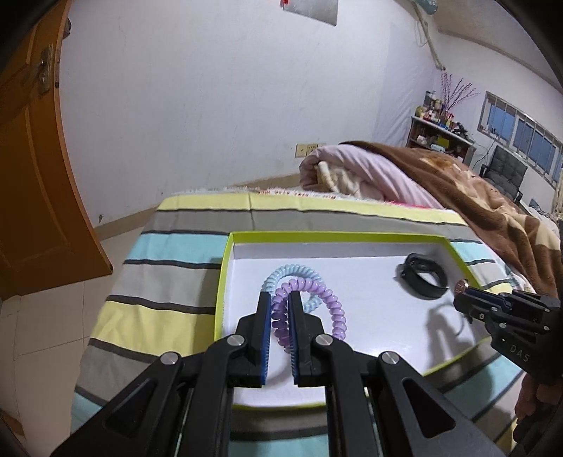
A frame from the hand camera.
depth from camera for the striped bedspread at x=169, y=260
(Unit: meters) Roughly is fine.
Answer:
0.21 meters, roughly.
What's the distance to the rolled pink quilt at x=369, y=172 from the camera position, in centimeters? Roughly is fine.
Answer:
Approximately 53 centimeters.
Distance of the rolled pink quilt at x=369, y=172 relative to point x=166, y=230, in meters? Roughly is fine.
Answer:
That's roughly 0.51 meters.
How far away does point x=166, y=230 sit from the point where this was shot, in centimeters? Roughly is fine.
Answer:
It's roughly 24 centimeters from the lens.
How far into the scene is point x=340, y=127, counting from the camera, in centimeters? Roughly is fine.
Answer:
I'd estimate 135 centimeters.
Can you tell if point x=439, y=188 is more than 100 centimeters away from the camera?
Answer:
No.
